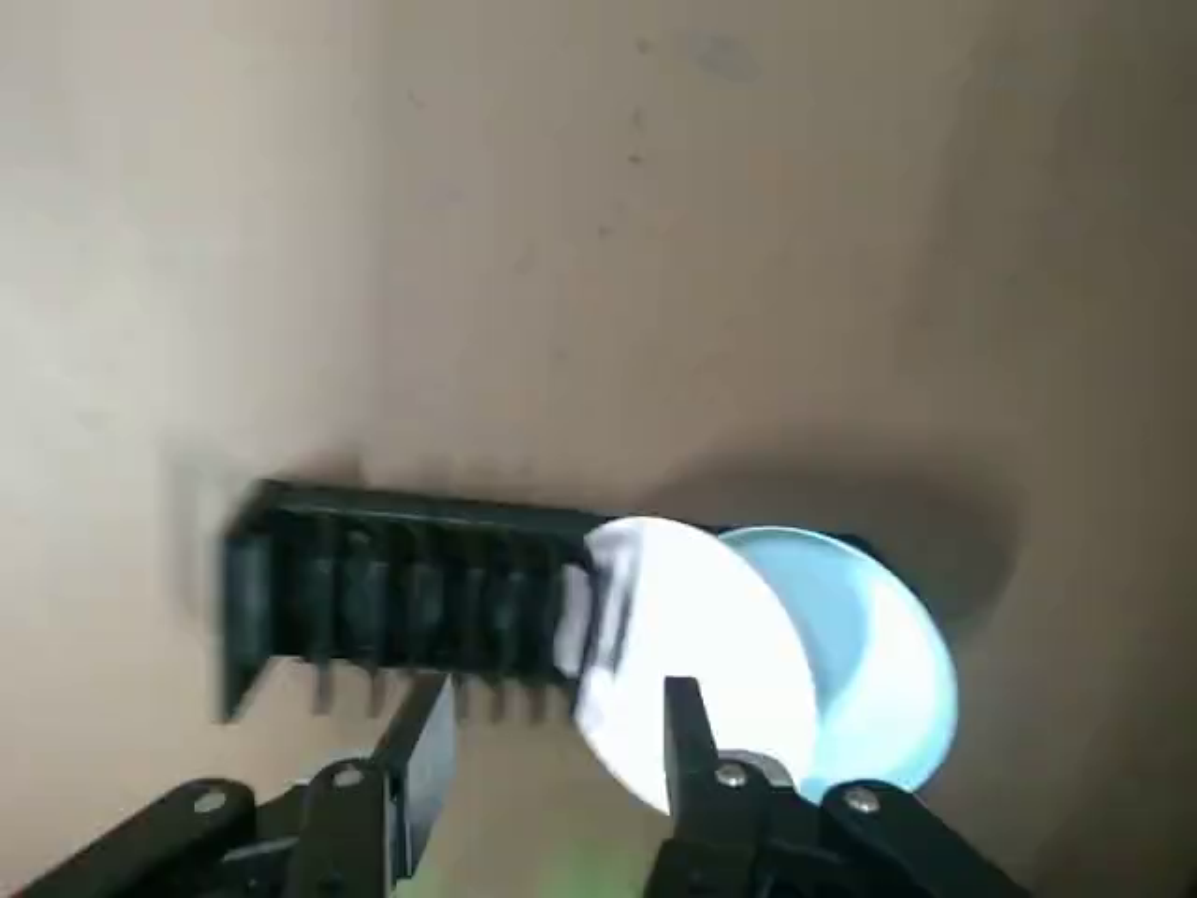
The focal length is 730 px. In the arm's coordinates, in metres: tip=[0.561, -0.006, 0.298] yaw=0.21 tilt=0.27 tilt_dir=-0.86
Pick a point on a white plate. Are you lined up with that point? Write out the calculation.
White plate: at (700, 618)
Where the gripper would land: (521, 374)
Error right in the picture: about 0.100 m
Error up in the picture: about -0.140 m
Picture right, in the arm's axes = (cos(yaw), sin(yaw)) = (cos(0.21), sin(0.21)) = (0.978, 0.208)
Picture up, in the arm's axes = (-sin(yaw), cos(yaw)) = (-0.208, 0.978)
Move = error right * picture right + error up * picture up = 0.100 * (0.978, 0.208) + (-0.140) * (-0.208, 0.978) = (0.127, -0.116) m
Target = tip + move = (0.561, -0.006) + (0.127, -0.116) = (0.688, -0.122) m
Length of the move = sqrt(0.127^2 + (-0.116)^2) = 0.172 m
Lined up (within 0.02 m)? 0.172 >= 0.02, so no
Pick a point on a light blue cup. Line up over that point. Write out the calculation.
Light blue cup: at (879, 655)
Where the gripper would land: (521, 374)
Error right in the picture: about 0.204 m
Error up in the picture: about -0.160 m
Picture right, in the arm's axes = (cos(yaw), sin(yaw)) = (cos(0.21), sin(0.21)) = (0.978, 0.208)
Picture up, in the arm's axes = (-sin(yaw), cos(yaw)) = (-0.208, 0.978)
Move = error right * picture right + error up * picture up = 0.204 * (0.978, 0.208) + (-0.160) * (-0.208, 0.978) = (0.233, -0.114) m
Target = tip + move = (0.561, -0.006) + (0.233, -0.114) = (0.794, -0.120) m
Length of the move = sqrt(0.233^2 + (-0.114)^2) = 0.259 m
Lined up to begin with (within 0.02 m)? 0.259 >= 0.02, so no
